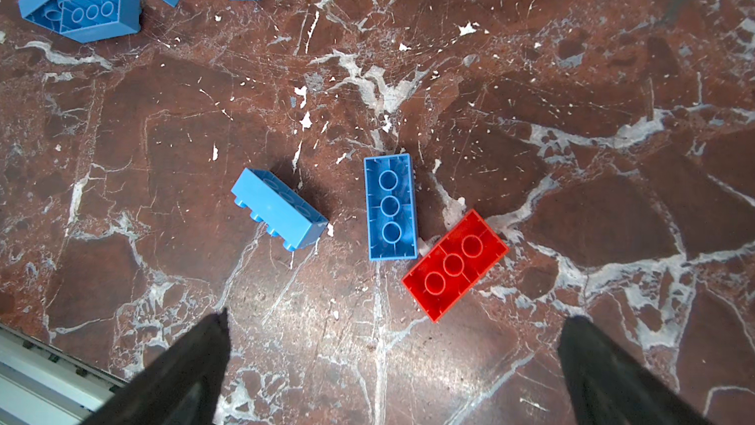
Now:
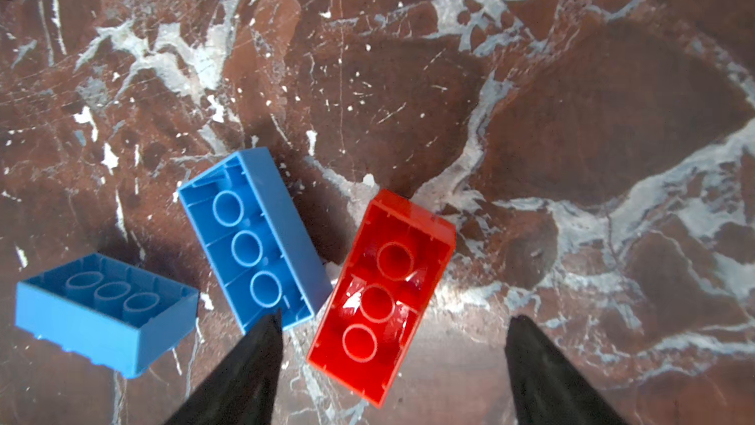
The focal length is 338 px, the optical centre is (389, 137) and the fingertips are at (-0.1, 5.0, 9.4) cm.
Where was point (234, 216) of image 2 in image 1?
[390, 186]
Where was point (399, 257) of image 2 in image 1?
[474, 246]
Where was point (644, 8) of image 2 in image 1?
[637, 177]
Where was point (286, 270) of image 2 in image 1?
[409, 226]
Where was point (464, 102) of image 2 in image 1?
[530, 182]
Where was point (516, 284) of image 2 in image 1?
[525, 293]
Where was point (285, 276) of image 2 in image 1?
[406, 229]
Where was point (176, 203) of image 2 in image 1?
[337, 164]
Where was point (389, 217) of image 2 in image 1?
[479, 221]
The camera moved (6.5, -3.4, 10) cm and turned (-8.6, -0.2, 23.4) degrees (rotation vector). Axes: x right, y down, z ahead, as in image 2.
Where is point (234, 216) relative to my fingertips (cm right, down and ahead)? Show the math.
Same point in image 1: (390, 186)
Lens distortion: small
Corrected for the turn = (390, 186) rotated by (8.6, 0.2, -23.4) degrees = (400, 132)
Disparity in x = 400 - 234 = 166 px
Pixels from centre = 400 - 389 = 11 px
Depth = (focal length × move right - pixels from centre × move ahead) / disparity = (338 × 6.5 - 11 × 10) / 166 = (2197 - 110) / 166 = 2087 / 166 = 12.6 cm
Right of the camera ≈ -5.8 cm
Down from the camera ≈ 2.7 cm
Offset = (right, down, depth) - fingertips = (-5.8, 2.7, 12.6) - (-0.1, 5.0, 9.4) = (-5.7, -2.3, 3.2) cm
Between the fingers? no
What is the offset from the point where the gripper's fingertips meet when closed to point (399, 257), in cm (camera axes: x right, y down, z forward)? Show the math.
Same point in image 1: (474, 246)
Lens distortion: small
Corrected for the turn = (474, 246) rotated by (8.6, 0.2, -23.4) degrees = (498, 152)
Disparity in y = 152 - 257 = -105 px
Pixels from centre = 152 - 137 = 15 px
Depth = (focal length × move down - pixels from centre × move ahead) / disparity = (338 × (-3.4) - 15 × 10) / (-105) = (-1149.2 - 150) / (-105) = -1299.2 / (-105) = 12.4 cm
Right of the camera ≈ 0.3 cm
Down from the camera ≈ 4.1 cm
Offset = (right, down, depth) - fingertips = (0.3, 4.1, 12.4) - (-0.1, 5.0, 9.4) = (0.4, -0.9, 3.0) cm
Between the fingers? no
